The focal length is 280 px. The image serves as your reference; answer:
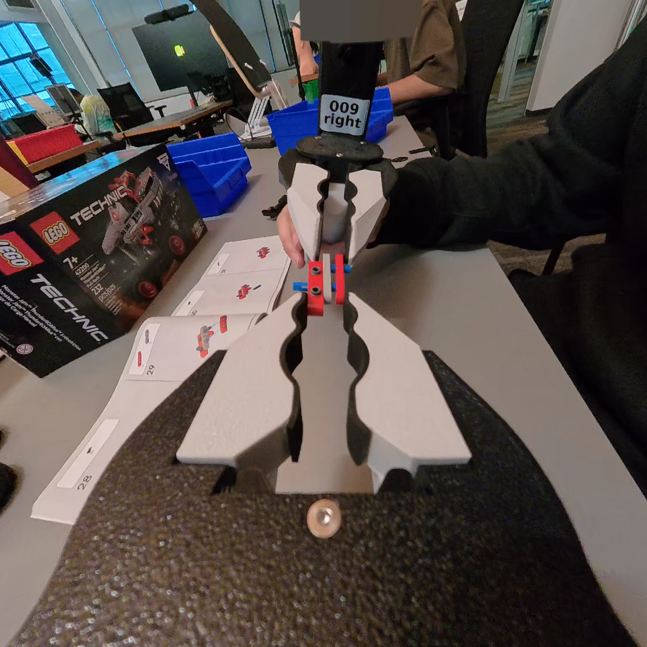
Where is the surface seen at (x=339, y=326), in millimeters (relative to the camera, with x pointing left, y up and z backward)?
(-16, -4, -276)

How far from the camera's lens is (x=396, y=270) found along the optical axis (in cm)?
32.4

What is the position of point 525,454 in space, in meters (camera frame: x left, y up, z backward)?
(-0.047, -0.030, -0.064)

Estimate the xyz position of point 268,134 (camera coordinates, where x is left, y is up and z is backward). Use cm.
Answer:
(21.6, 74.9, -112.7)

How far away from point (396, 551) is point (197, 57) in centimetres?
688.2

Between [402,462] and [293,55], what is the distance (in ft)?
8.647

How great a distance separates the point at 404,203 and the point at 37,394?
16.99 inches

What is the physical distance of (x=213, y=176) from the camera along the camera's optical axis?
27.09 inches

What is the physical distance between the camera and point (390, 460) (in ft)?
0.218

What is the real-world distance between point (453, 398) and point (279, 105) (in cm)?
141.7

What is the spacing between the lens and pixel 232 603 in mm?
40

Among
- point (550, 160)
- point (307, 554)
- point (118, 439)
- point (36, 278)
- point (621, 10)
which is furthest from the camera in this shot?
point (621, 10)

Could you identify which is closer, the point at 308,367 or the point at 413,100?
the point at 308,367

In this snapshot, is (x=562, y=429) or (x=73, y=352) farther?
(x=73, y=352)

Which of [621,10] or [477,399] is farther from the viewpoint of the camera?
[621,10]

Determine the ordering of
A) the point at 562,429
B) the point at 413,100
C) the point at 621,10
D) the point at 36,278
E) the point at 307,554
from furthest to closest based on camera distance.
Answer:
the point at 621,10 → the point at 413,100 → the point at 36,278 → the point at 562,429 → the point at 307,554

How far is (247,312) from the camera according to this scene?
31.0cm

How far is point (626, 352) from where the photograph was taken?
0.221 meters

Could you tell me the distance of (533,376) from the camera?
0.201 metres

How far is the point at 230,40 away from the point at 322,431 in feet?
4.500

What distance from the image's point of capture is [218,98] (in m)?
3.756

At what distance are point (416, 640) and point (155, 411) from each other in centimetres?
7.1

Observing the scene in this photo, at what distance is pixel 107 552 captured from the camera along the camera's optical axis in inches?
1.92
